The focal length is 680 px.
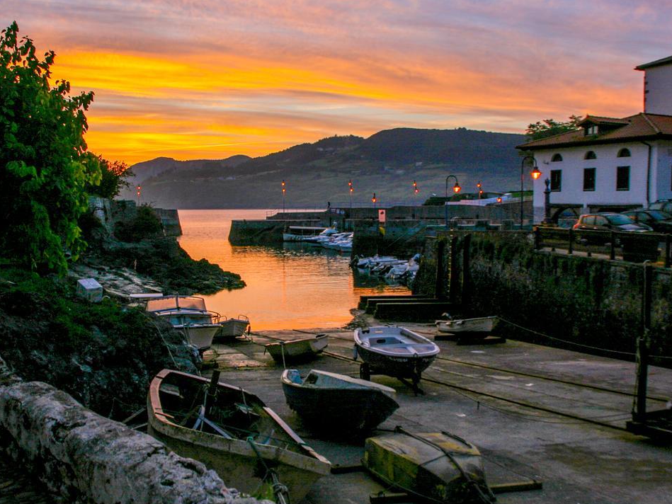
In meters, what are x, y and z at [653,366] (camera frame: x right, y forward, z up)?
(10.54, 23.09, -3.81)

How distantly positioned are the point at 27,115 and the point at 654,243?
2191cm

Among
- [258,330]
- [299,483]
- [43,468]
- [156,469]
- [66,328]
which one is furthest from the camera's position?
[258,330]

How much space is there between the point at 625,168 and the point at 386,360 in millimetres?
36083

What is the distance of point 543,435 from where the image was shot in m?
14.4

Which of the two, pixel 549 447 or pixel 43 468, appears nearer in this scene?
pixel 43 468

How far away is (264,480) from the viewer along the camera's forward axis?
25.8 ft

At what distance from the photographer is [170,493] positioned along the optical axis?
405cm

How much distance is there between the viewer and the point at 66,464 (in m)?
4.87

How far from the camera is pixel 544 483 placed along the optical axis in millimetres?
11580

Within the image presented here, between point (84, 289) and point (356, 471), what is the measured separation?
20747mm

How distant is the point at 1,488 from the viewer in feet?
17.1

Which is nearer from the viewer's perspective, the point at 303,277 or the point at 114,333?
the point at 114,333

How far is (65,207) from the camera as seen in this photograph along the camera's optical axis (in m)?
20.4

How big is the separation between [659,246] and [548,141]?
1113 inches

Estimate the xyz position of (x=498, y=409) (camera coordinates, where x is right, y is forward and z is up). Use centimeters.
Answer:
(392, 1662, -382)

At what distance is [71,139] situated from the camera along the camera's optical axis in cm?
2004

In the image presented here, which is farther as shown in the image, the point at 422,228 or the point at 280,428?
the point at 422,228

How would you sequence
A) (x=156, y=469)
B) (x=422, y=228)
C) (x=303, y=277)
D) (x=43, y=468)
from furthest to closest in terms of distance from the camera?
(x=422, y=228) → (x=303, y=277) → (x=43, y=468) → (x=156, y=469)

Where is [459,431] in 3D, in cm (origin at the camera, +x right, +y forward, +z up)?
(263, 1464, -384)

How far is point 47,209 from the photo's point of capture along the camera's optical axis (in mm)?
20164

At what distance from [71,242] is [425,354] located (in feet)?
38.2

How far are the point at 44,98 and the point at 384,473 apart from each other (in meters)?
15.1
